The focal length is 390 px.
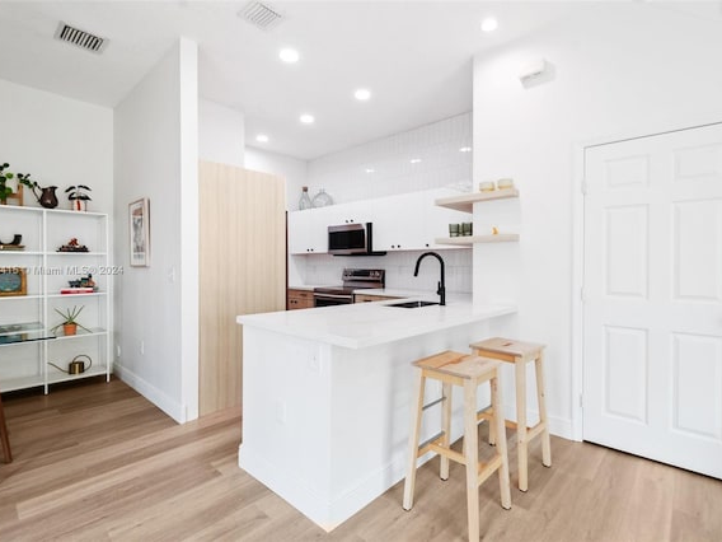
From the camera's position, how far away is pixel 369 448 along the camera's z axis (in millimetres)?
1970

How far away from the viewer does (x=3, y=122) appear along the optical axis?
3663 mm

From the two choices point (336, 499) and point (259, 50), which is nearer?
point (336, 499)

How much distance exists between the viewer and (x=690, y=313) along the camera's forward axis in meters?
2.18

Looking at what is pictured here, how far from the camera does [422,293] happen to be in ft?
14.5

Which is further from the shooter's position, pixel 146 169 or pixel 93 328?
pixel 93 328

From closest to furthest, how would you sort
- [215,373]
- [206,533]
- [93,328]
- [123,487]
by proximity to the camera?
[206,533], [123,487], [215,373], [93,328]

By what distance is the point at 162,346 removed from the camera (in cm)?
327

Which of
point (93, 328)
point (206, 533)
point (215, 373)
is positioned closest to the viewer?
point (206, 533)

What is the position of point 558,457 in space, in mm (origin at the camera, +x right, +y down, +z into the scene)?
(1220, 1147, 2368)

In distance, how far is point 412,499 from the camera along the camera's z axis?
1897mm

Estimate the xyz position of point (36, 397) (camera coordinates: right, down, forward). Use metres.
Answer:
(-2.95, 1.15, 3.58)

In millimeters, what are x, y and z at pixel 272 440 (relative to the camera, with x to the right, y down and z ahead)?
(-473, 911, 2091)

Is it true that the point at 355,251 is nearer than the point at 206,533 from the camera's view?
No

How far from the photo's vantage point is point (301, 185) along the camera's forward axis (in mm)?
6204

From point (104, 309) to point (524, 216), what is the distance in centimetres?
429

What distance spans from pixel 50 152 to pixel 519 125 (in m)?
4.40

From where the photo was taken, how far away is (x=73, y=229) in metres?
4.08

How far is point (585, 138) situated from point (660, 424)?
1841mm

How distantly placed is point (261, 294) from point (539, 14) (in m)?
3.07

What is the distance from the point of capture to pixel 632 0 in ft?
7.75

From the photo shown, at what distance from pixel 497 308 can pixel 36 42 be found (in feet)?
13.2

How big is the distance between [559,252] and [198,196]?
9.02ft
